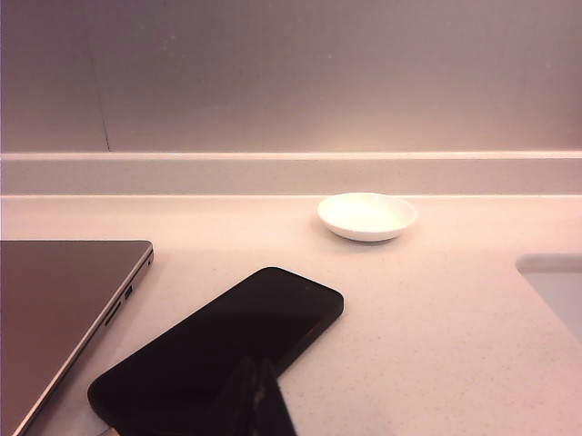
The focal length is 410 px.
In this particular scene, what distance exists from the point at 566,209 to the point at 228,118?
16.12 inches

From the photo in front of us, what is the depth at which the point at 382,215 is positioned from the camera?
17.72 inches

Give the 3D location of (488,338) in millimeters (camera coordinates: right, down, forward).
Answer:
(131, 83, 282)

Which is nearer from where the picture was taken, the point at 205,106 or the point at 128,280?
the point at 128,280

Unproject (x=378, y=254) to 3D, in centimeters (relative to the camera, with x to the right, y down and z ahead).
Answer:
(7.7, 3.6, 38.7)

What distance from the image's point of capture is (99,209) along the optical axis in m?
0.491

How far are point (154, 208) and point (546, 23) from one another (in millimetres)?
488

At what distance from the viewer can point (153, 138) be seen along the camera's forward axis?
51.6 cm

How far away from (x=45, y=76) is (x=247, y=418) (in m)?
0.530

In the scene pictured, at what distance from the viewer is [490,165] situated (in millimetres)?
503

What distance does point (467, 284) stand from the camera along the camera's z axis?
1.120 feet

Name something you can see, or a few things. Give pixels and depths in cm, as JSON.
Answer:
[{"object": "small dish", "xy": [366, 216], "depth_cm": 45.2}, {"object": "phone", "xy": [218, 349], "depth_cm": 26.0}]

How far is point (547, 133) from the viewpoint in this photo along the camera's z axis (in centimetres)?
50.4

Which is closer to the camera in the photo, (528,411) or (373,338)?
(528,411)

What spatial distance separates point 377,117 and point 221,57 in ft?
0.643

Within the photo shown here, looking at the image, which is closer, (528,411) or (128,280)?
(528,411)

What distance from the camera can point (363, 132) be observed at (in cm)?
50.7

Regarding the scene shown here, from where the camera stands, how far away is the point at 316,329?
0.277 m
